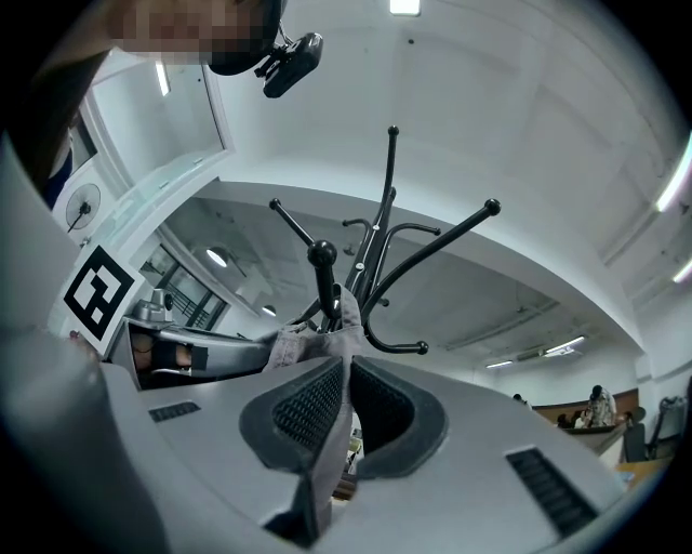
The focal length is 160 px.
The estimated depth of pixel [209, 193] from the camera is 1.194 meters.
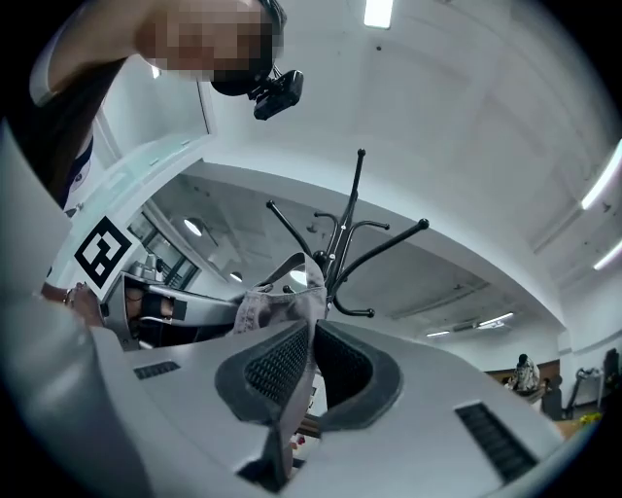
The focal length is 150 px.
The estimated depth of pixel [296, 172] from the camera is 1.043 meters.
